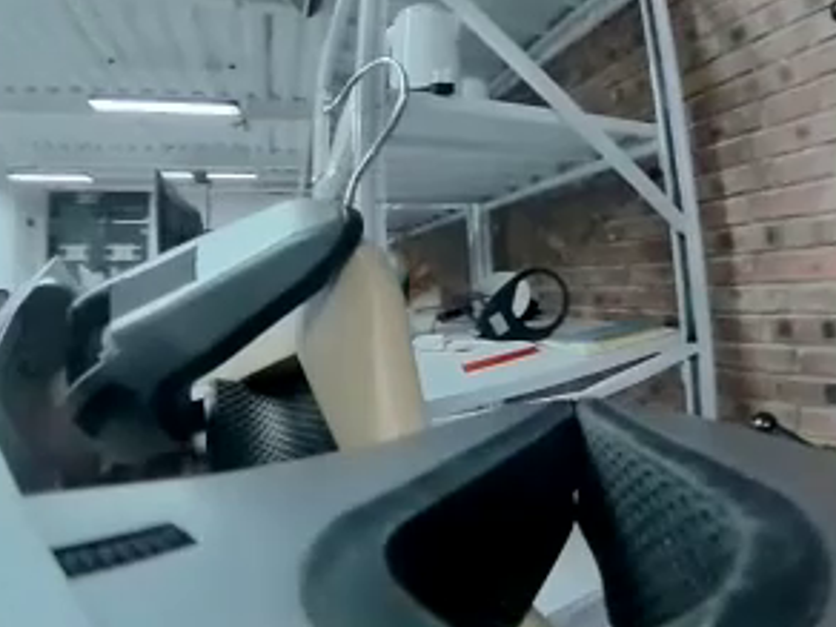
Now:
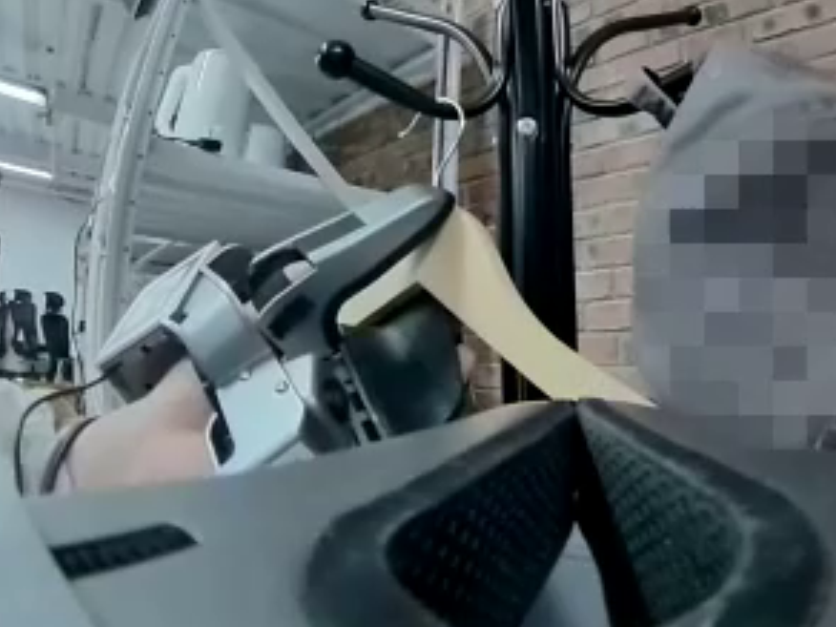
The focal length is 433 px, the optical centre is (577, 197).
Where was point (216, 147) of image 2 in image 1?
[449, 90]
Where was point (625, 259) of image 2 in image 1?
out of view
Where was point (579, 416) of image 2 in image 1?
on the gripper
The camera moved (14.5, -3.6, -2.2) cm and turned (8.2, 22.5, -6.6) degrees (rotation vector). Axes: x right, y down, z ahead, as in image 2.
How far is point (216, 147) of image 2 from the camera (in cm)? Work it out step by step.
In image 1: (449, 90)
Lens distortion: too large to triangulate
Depth ≈ 55.6 cm
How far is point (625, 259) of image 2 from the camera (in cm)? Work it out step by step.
In image 1: out of view, so can't triangulate
Depth ≈ 78.3 cm
